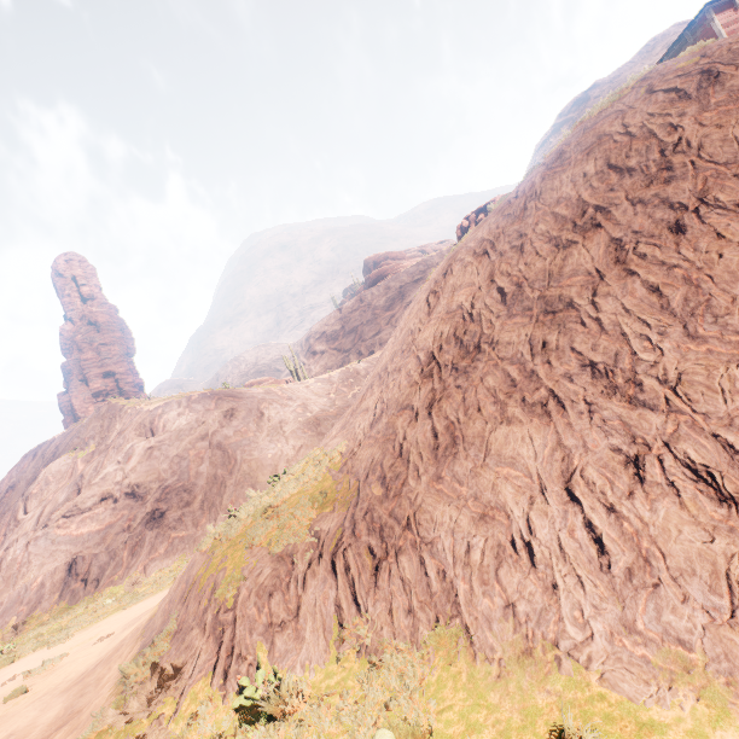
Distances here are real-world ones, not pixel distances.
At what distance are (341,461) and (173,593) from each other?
19.6 ft

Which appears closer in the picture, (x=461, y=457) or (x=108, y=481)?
(x=461, y=457)

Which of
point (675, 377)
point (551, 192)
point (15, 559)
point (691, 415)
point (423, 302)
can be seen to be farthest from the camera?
point (15, 559)

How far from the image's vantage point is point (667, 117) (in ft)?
23.8

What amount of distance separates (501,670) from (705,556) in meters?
2.60

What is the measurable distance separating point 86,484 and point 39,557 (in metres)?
4.26

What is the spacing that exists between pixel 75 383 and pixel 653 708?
67.0 meters

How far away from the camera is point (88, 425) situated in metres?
32.2

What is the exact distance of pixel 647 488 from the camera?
15.5 ft

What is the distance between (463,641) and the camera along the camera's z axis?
507 cm

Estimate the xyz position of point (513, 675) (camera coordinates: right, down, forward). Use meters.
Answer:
(1.68, 3.56, 4.45)

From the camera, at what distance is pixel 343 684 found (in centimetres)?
554

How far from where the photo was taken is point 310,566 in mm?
7248

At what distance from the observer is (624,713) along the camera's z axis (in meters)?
3.57

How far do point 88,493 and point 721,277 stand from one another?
1174 inches

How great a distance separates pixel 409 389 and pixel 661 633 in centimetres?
640

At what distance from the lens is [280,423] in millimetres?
27134

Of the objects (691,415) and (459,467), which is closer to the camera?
(691,415)

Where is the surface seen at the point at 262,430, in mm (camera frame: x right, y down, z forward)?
(-7271, 4172, 26204)

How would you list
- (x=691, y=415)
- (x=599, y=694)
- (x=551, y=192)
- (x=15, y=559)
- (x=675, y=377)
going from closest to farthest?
(x=599, y=694) → (x=691, y=415) → (x=675, y=377) → (x=551, y=192) → (x=15, y=559)

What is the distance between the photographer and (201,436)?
82.1ft

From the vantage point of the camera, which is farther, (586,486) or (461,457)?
(461,457)

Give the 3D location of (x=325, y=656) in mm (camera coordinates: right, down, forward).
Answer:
(-707, 4603, 6132)
